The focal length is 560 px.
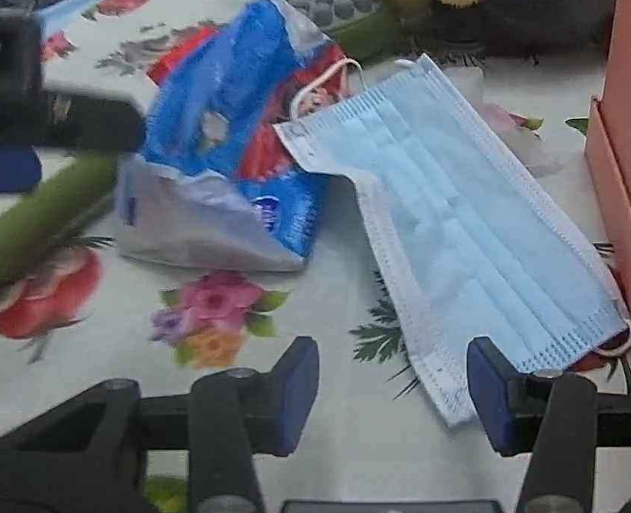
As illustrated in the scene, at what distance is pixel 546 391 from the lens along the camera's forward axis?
101 mm

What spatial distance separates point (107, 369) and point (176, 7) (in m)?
0.409

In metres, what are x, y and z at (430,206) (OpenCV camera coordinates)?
(0.053, -0.023, 0.251)

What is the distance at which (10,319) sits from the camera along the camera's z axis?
0.837 ft

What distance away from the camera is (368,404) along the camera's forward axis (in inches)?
8.01

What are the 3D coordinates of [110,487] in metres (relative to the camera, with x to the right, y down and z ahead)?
(-0.028, 0.031, 0.067)

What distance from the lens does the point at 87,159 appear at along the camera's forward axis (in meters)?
0.301

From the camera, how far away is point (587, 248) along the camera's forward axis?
0.721ft

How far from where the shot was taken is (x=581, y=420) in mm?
82

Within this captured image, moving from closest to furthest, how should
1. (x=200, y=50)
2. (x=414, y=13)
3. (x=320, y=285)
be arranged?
(x=320, y=285) < (x=200, y=50) < (x=414, y=13)

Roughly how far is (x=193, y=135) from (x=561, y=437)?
8.18 inches

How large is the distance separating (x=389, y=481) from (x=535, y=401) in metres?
0.095

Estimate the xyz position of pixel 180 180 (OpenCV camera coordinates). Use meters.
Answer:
(-0.059, -0.032, 0.234)

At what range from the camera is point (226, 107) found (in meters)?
0.268

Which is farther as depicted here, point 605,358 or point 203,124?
point 203,124

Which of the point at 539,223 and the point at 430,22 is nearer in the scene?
the point at 539,223

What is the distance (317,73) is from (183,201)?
4.41 inches

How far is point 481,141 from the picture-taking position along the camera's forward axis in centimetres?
26.2

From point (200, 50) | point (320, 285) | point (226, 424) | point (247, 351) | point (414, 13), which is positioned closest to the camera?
point (226, 424)

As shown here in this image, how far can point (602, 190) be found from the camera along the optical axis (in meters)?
0.252

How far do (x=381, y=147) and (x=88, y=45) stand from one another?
1.149ft

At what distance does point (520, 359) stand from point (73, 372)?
7.41 inches

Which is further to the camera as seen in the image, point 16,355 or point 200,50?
point 200,50
